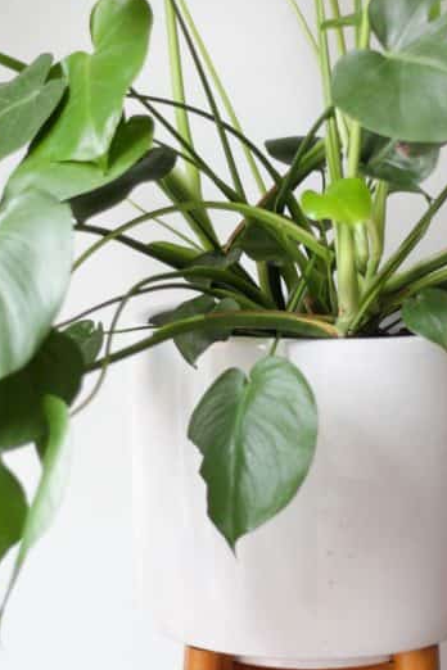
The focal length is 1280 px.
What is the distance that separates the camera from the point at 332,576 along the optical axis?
40.7 inches

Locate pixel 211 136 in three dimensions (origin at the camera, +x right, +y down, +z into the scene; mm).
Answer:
(-14, -229, 1471)

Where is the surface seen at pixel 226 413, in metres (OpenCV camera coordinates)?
(0.00, 0.06, 0.92)

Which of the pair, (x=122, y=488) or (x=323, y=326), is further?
(x=122, y=488)

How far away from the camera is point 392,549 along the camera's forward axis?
1.04 metres

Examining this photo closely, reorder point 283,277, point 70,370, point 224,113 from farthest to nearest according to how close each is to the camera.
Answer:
point 224,113 > point 283,277 > point 70,370

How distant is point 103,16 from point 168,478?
0.38 metres

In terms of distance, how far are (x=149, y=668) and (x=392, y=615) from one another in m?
0.54

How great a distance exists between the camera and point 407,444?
1.02m

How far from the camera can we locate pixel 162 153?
1028 millimetres

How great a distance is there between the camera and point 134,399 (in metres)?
1.12

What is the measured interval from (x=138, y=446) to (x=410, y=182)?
34 centimetres

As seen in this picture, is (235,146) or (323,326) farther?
(235,146)

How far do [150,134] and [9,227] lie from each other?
15 cm

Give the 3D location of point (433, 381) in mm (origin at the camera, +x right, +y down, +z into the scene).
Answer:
(169, 38, 1024)

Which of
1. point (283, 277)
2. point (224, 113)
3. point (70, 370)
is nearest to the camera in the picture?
point (70, 370)

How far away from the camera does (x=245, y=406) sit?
0.92 metres

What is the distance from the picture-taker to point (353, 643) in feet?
3.46

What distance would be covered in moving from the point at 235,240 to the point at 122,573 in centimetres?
56

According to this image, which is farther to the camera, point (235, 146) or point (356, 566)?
point (235, 146)

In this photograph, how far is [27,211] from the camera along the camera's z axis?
83 cm

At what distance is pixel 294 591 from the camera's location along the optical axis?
1.04m

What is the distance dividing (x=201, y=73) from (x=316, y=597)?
1.52ft
